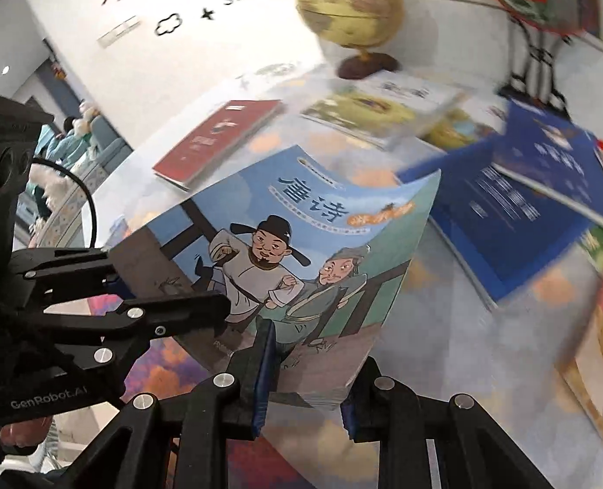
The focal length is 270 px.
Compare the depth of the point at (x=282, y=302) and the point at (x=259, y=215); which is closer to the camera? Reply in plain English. Comparing how far the point at (x=282, y=302) and the point at (x=259, y=215) are from the camera, the nearer is the point at (x=282, y=302).
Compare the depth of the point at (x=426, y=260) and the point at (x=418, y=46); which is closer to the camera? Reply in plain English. Comparing how far the point at (x=426, y=260) and the point at (x=418, y=46) are from the camera, the nearer is the point at (x=426, y=260).
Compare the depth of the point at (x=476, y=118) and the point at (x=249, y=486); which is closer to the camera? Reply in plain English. Comparing how far the point at (x=476, y=118) and the point at (x=249, y=486) are from the camera, the nearer is the point at (x=249, y=486).
